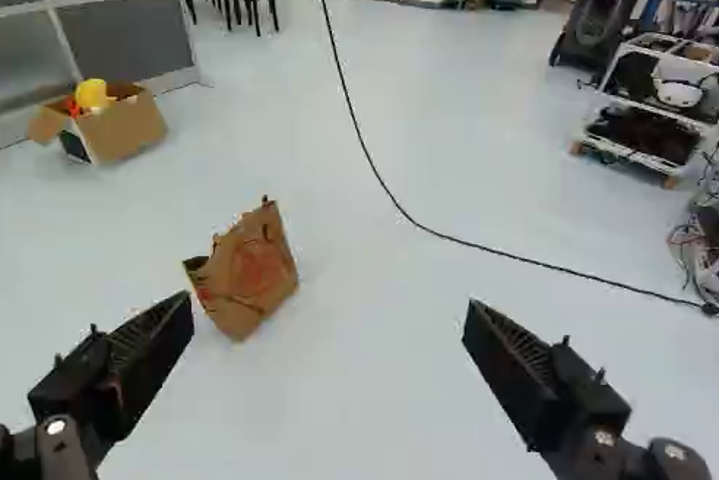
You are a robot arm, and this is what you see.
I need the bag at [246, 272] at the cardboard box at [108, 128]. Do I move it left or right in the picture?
left
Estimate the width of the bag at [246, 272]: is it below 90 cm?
yes
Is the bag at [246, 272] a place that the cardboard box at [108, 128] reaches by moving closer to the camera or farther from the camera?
closer
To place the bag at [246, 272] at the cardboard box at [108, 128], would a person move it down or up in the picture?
up
